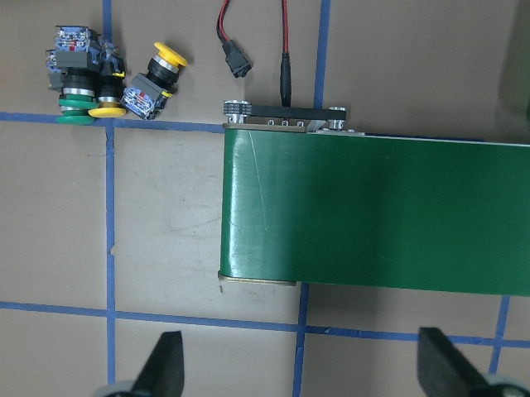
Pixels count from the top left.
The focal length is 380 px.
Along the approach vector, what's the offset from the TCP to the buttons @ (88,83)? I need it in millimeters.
It's 249 millimeters.
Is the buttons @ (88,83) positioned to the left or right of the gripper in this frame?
Left, that's it.
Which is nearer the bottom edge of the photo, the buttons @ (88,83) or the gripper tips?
The gripper tips are nearer the bottom of the photo than the buttons @ (88,83).
